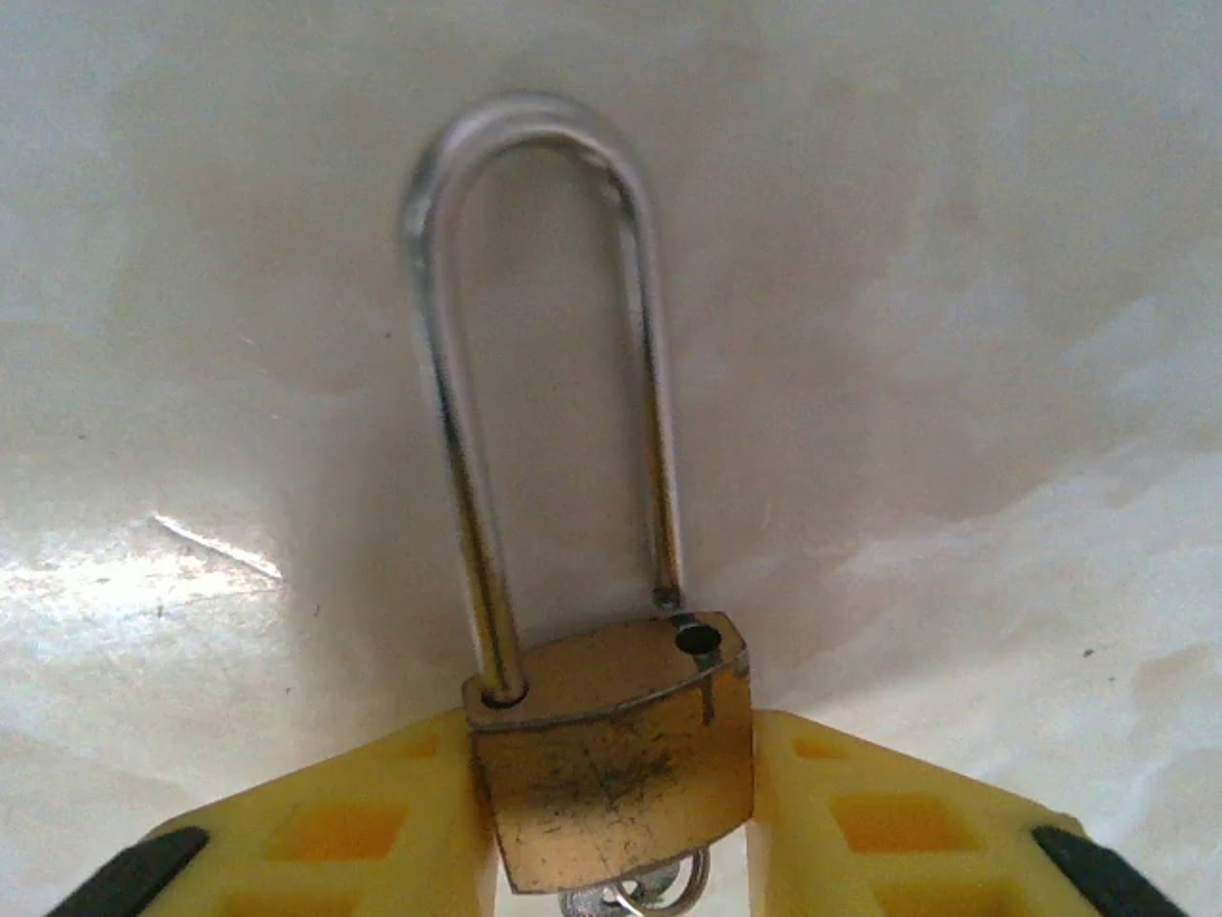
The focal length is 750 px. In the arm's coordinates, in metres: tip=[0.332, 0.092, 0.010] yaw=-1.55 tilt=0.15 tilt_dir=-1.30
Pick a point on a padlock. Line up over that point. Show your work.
Padlock: pixel (613, 730)
Where the gripper would land: (616, 750)
Gap right in the picture ~ -0.002 m
Gap up in the picture ~ 0.014 m
Picture right, in the arm's axes = (cos(yaw), sin(yaw)) = (cos(-1.55), sin(-1.55)) = (0.021, -1.000)
Picture up, in the arm's axes = (-sin(yaw), cos(yaw)) = (1.000, 0.021)
Move = gap right * picture right + gap up * picture up = -0.002 * (0.021, -1.000) + 0.014 * (1.000, 0.021) = (0.014, 0.002) m
New position = tip + move = (0.332, 0.092) + (0.014, 0.002) = (0.346, 0.094) m
Length of the move = sqrt(0.014**2 + 0.002**2) = 0.014 m
Lined up before the move (within 0.02 m)? 0.014 < 0.02, so yes
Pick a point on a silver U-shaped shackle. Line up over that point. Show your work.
Silver U-shaped shackle: pixel (520, 119)
Where the gripper would land: (616, 750)
Gap right in the picture ~ -0.009 m
Gap up in the picture ~ 0.072 m
Picture right, in the arm's axes = (cos(yaw), sin(yaw)) = (cos(-1.55), sin(-1.55)) = (0.021, -1.000)
Picture up, in the arm's axes = (-sin(yaw), cos(yaw)) = (1.000, 0.021)
Move = gap right * picture right + gap up * picture up = -0.009 * (0.021, -1.000) + 0.072 * (1.000, 0.021) = (0.072, 0.011) m
New position = tip + move = (0.332, 0.092) + (0.072, 0.011) = (0.404, 0.103) m
Length of the move = sqrt(0.072**2 + 0.011**2) = 0.073 m
Lined up before the move (within 0.02 m)? 0.073 >= 0.02, so no
